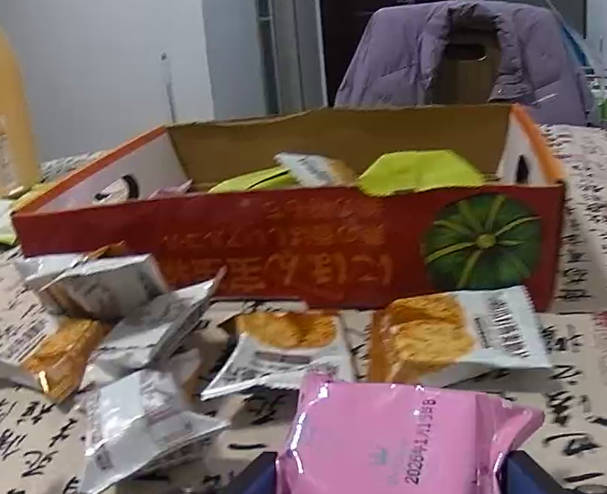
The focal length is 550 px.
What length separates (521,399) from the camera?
0.681 ft

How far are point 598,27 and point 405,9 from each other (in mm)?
1712

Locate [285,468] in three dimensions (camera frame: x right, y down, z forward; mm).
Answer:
(-6, 53, 127)

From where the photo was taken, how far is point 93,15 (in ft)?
9.24

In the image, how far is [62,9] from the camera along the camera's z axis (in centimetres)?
283.9

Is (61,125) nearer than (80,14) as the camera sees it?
No

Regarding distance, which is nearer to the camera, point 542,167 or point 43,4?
point 542,167

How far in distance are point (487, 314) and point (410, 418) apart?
128 mm

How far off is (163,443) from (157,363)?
0.04 metres

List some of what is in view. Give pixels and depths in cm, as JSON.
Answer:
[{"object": "purple jacket", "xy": [390, 62], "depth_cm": 122.4}, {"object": "open red cardboard box", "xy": [319, 252], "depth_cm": 28.0}, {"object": "pink snack packet", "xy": [400, 488], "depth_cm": 11.8}]

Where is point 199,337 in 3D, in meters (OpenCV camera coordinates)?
(-0.056, 0.046, 0.287)

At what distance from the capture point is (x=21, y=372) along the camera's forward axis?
0.870 ft

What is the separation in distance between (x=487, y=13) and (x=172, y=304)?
111.1 cm

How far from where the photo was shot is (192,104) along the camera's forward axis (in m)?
2.92

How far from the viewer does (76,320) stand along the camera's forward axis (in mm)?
297

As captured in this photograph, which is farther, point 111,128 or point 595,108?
point 111,128

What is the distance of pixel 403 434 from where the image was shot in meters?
0.13

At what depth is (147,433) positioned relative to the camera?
18.8 centimetres
